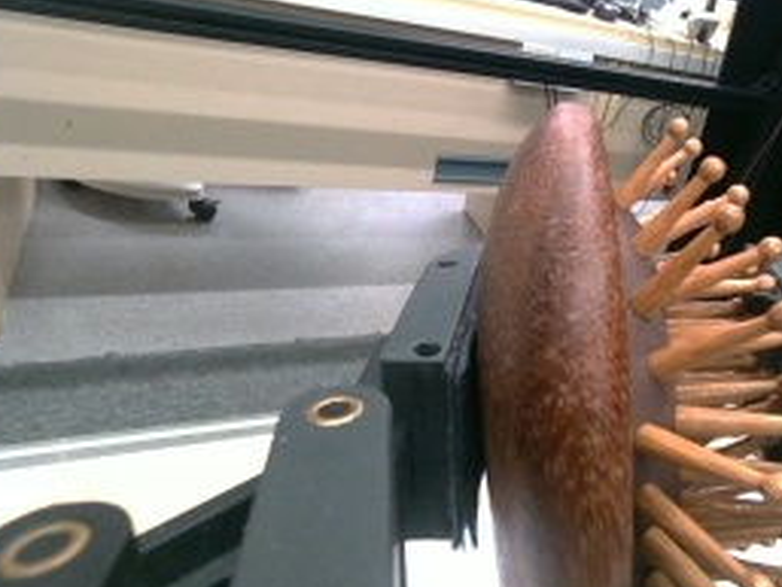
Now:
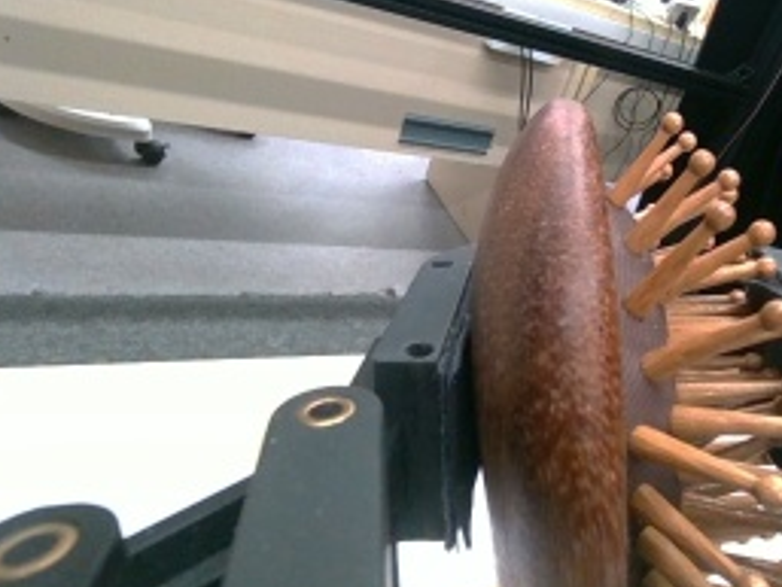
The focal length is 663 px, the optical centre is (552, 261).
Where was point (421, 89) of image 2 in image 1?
[451, 129]
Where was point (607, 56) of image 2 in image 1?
[629, 82]
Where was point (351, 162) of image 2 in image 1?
[391, 201]
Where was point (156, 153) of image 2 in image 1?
[209, 210]
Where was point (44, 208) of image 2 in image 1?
[111, 272]
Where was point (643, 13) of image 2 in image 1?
[663, 32]
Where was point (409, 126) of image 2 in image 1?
[442, 165]
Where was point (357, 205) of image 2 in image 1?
[400, 242]
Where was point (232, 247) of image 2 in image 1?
[284, 295]
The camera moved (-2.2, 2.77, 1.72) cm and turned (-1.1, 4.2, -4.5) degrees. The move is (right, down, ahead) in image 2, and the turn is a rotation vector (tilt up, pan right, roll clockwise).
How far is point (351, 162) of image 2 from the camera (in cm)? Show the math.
Match in image 1: (391, 201)
Lens distortion: small
Without the rotation = (391, 201) rotated by (1.1, -4.2, 4.5) degrees = (344, 172)
Disparity in y = 172 − 162 = 10 px
Pixels from centre = 172 − 261 = -89 px
Depth = (focal length × move down − pixels from centre × move ahead) ÷ disparity = (663 × 2.77 − (-89) × 1.72) ÷ 10 = (1836.51 − (-153.08)) ÷ 10 = 1989.59 ÷ 10 = 199.0 cm
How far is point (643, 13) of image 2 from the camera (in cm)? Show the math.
Match in image 1: (663, 32)
Lens distortion: small
Without the rotation = (663, 32) rotated by (1.1, -4.2, 4.5) degrees = (632, 28)
Disparity in y = 28 − 13 = 15 px
Pixels from centre = 28 − 261 = -233 px
Depth = (focal length × move down − pixels from centre × move ahead) ÷ disparity = (663 × 2.77 − (-233) × 1.72) ÷ 15 = (1836.51 − (-400.76)) ÷ 15 = 2237.27 ÷ 15 = 149.2 cm
